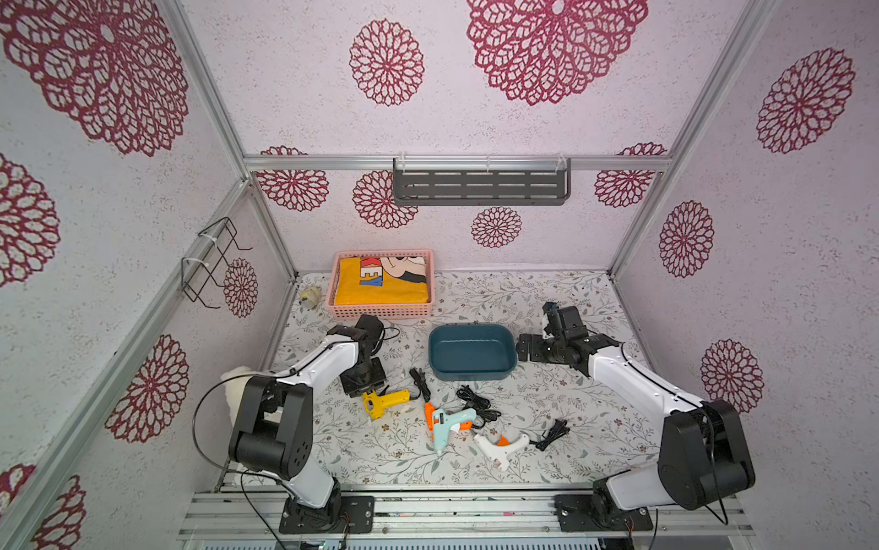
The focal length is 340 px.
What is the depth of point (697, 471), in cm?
43.0
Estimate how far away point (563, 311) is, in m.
0.700
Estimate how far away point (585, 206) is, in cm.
109.2
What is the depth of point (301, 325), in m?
1.097
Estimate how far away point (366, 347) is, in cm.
69.0
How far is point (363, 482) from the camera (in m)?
0.800
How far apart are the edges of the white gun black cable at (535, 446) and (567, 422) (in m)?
0.106
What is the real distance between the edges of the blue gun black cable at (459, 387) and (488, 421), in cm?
11.6
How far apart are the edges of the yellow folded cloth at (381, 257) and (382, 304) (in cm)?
19.5
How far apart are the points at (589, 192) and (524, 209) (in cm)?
19.9
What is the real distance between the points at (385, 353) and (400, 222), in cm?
43.3
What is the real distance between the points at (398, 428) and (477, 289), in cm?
54.5
